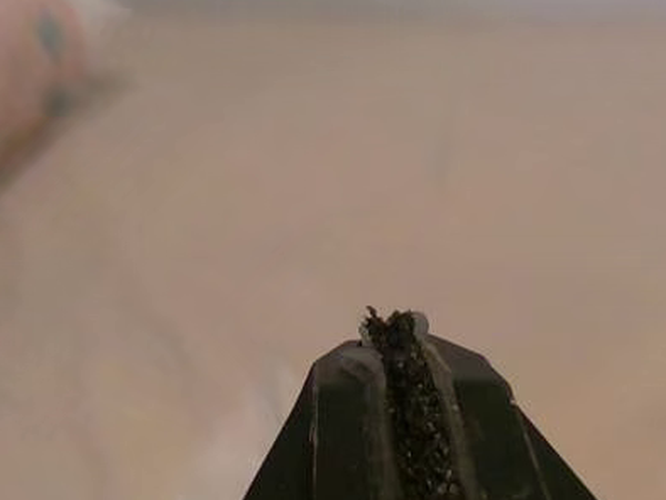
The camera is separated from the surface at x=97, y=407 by 36 centimeters.
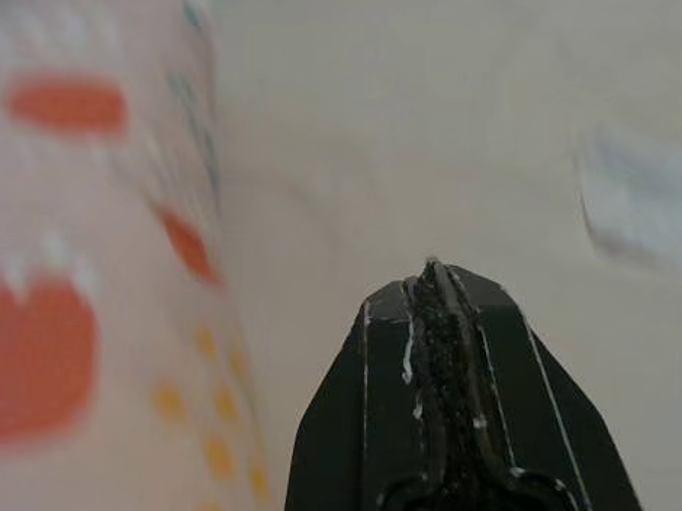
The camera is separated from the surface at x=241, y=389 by 26 centimeters.
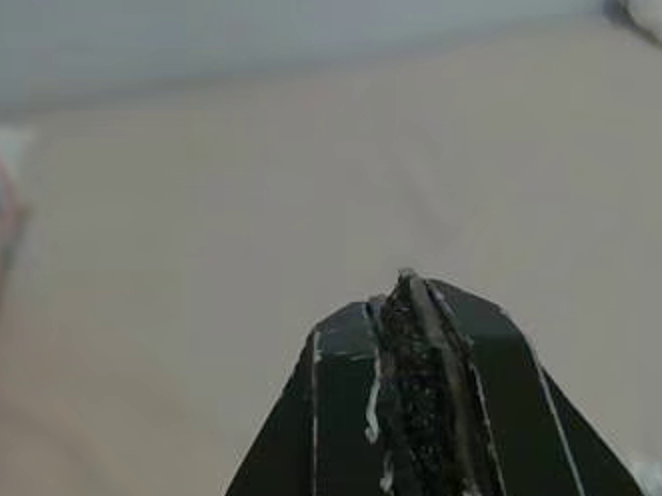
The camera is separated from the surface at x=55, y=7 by 83 centimeters.
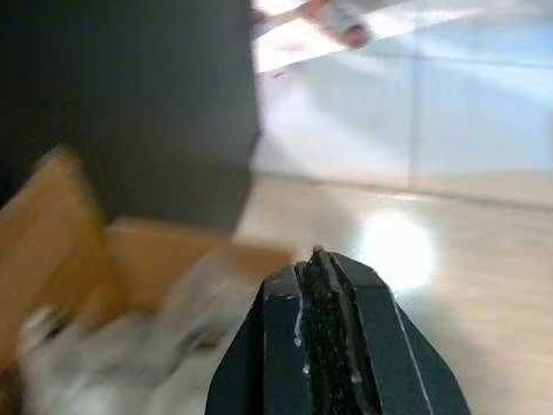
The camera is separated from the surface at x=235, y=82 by 85 centimeters.
